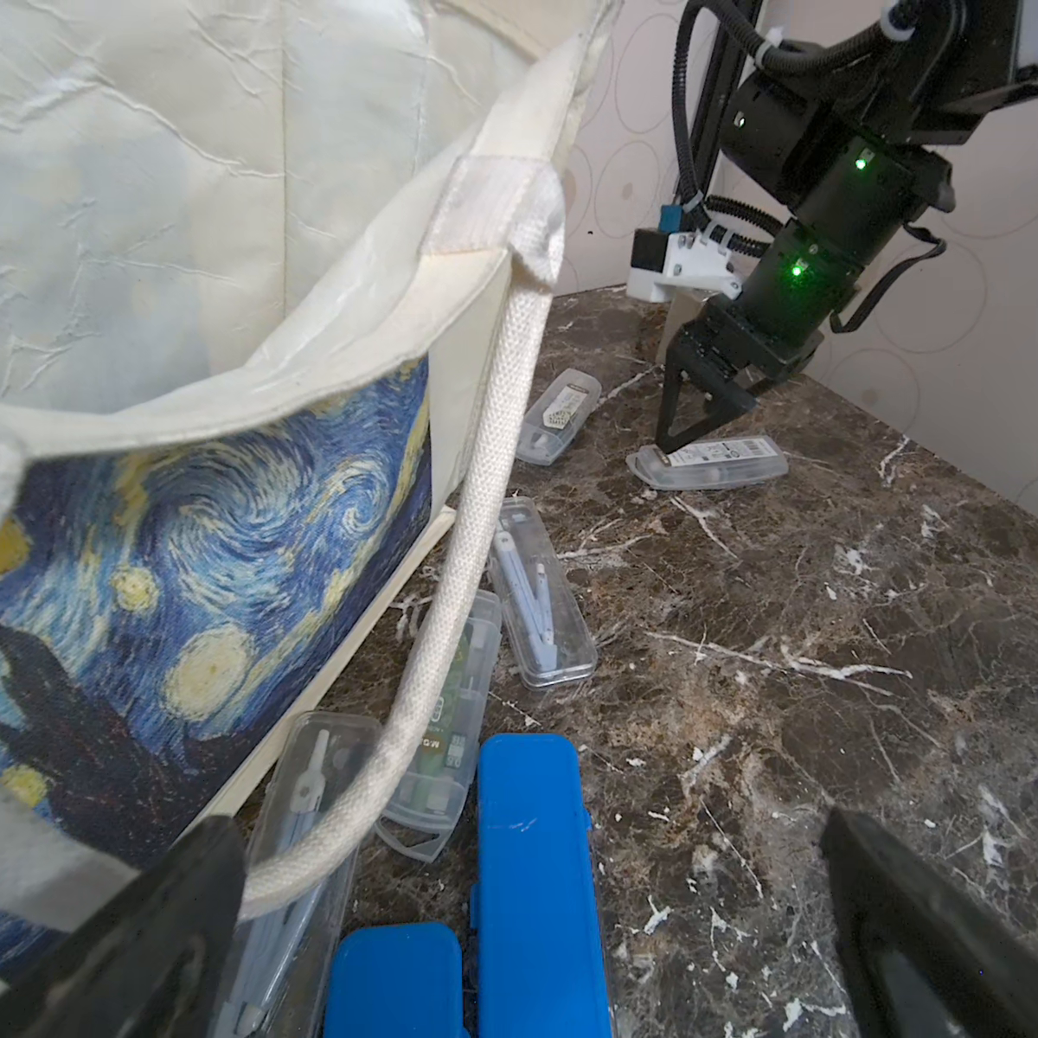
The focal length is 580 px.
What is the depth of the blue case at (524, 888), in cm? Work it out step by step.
Actual span: about 5.3 cm
Edge pixels: (471, 892), (594, 883)
Span in the image = sqrt((594 - 471)^2 + (892 - 883)^2) = 123 px
Depth = focal length * actual span / span in the image = 580 * 5.3 / 123 = 25.0 cm
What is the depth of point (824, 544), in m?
0.454
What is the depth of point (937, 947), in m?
0.069
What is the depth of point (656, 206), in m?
0.766
